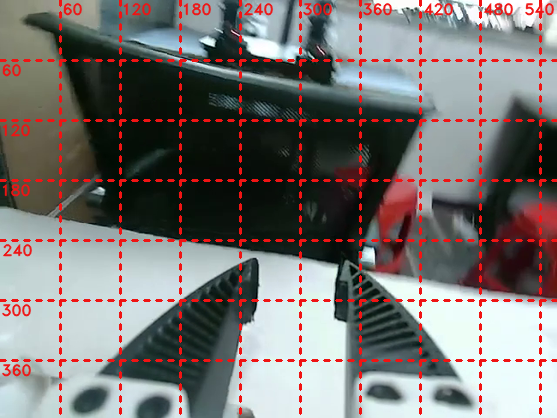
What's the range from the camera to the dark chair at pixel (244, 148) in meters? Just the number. 0.583
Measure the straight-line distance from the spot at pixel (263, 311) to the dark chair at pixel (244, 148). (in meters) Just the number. 0.277
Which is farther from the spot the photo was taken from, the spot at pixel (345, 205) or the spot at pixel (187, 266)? spot at pixel (345, 205)
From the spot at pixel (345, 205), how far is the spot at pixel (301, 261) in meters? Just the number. 0.187
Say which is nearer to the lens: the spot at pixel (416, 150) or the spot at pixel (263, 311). spot at pixel (263, 311)
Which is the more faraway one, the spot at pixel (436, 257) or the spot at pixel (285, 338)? spot at pixel (436, 257)
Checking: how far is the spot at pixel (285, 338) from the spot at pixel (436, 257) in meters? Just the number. 1.834
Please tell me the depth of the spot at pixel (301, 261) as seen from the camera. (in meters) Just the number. 0.468
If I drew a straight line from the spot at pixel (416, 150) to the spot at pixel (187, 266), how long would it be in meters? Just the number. 1.976
